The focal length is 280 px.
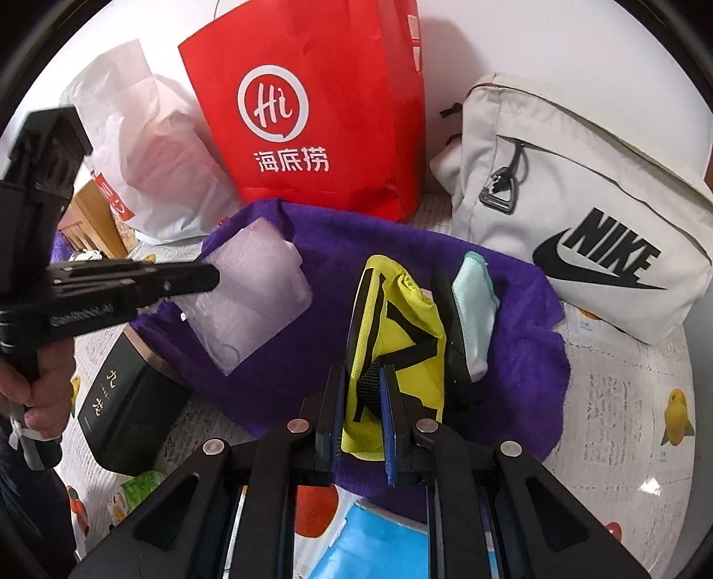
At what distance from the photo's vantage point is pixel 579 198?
0.15 metres

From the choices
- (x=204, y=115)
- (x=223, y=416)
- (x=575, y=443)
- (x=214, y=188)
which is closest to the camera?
(x=575, y=443)

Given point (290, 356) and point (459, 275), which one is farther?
point (290, 356)

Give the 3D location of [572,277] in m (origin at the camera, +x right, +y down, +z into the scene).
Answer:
(0.179, -0.022, 0.183)

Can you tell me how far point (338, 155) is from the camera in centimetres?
22.5

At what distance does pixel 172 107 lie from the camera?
0.799ft

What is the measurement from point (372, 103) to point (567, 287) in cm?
22.5

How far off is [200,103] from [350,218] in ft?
0.77

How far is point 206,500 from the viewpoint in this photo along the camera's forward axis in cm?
4.4

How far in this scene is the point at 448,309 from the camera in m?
0.17

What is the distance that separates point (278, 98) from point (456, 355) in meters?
0.26

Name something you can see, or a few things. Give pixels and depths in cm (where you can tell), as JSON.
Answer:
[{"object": "blue packet", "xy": [369, 543]}, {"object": "pale Nike bag", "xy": [579, 214], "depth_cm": 15.6}, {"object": "red paper bag", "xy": [321, 111], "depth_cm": 19.2}, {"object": "white plastic bag", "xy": [151, 147], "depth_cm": 22.4}, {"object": "black box", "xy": [129, 409]}, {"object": "yellow mesh pouch", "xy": [401, 329]}]

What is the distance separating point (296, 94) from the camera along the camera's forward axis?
7.17 inches

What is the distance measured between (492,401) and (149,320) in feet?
1.02

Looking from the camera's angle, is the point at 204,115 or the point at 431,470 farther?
the point at 204,115

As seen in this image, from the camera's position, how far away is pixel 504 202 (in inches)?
7.66

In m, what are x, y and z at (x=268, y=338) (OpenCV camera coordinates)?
(-0.083, 0.031, 0.230)

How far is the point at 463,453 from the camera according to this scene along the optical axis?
0.06 m
